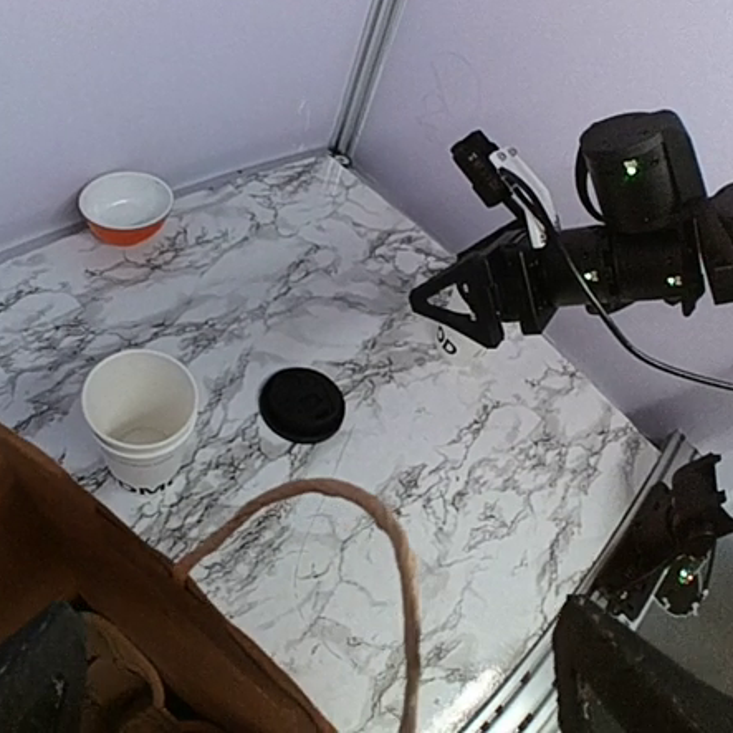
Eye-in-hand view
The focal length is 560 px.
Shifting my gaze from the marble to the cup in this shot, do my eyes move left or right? Left.
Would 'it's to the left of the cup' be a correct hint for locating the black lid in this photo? No.
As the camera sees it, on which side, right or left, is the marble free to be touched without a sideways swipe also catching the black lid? Right.
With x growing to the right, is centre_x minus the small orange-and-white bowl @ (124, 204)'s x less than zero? No.
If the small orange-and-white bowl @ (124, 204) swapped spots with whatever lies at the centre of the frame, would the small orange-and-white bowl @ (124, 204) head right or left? Right.
